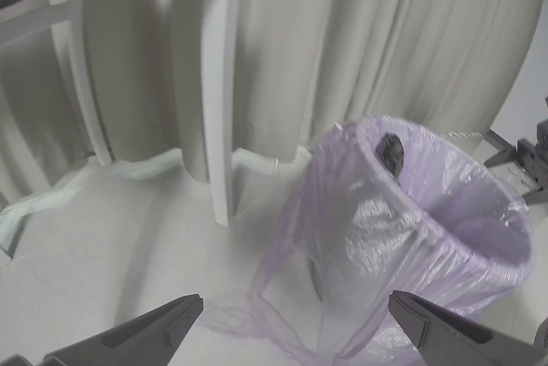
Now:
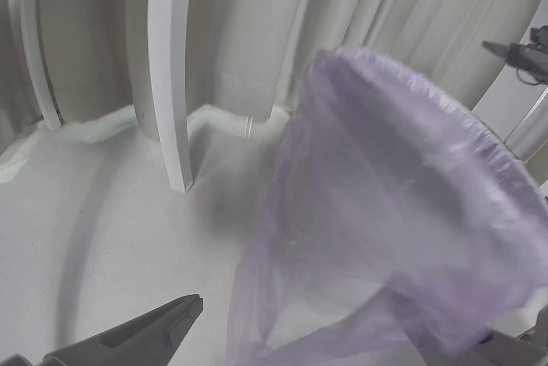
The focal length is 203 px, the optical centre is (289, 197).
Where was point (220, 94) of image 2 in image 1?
[252, 140]
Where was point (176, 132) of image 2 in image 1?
[223, 180]
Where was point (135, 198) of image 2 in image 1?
[186, 229]
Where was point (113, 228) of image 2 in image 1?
[168, 253]
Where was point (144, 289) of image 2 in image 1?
hidden
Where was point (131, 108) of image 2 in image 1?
[178, 151]
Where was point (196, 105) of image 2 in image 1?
[232, 149]
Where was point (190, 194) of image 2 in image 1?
[231, 227]
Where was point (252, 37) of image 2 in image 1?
[277, 93]
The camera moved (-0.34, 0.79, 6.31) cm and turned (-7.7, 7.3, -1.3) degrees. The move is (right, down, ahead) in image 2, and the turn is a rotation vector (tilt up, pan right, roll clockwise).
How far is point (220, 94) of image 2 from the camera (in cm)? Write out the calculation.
Match in image 1: (252, 140)
Lens distortion: too large to triangulate
Depth by eye ~ 36.9 cm
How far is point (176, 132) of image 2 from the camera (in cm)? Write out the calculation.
Match in image 1: (223, 180)
Lens distortion: too large to triangulate
Depth by eye ~ 19.9 cm
